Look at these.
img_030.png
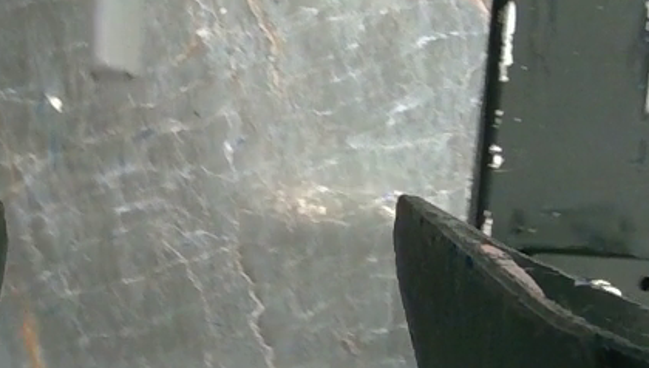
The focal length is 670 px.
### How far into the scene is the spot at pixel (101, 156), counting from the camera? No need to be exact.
23 centimetres from the camera.

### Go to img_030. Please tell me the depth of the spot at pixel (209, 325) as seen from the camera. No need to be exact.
Around 25 centimetres.

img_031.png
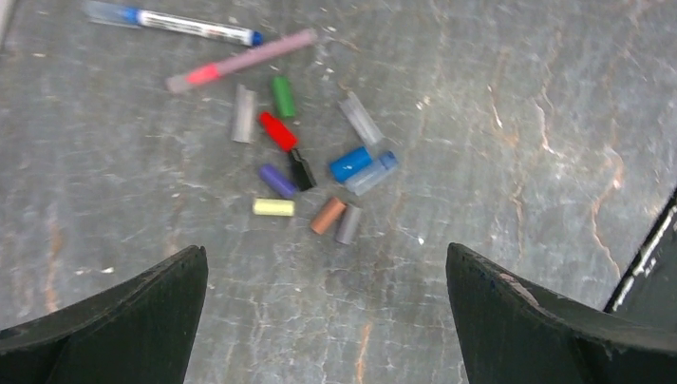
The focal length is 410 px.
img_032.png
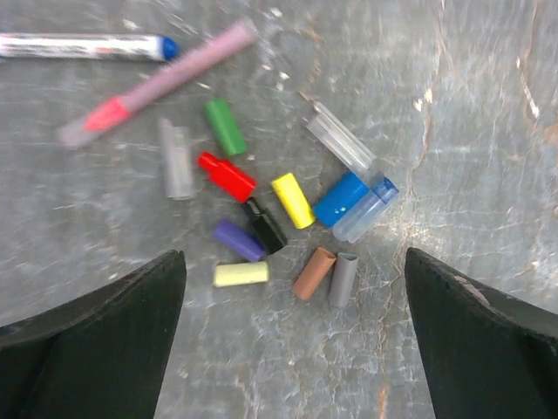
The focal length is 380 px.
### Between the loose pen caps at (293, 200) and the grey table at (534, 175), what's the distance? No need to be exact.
About 14 centimetres, straight-line.

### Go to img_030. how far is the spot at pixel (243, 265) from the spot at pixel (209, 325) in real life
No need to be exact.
roughly 3 centimetres

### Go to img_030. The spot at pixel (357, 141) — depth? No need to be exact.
The spot at pixel (357, 141) sits about 26 centimetres away.

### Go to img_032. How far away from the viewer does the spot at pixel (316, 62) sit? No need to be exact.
I'd say 20 centimetres.

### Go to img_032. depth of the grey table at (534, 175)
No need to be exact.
Approximately 21 centimetres.

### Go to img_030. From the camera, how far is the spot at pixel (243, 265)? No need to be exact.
25 centimetres, roughly.

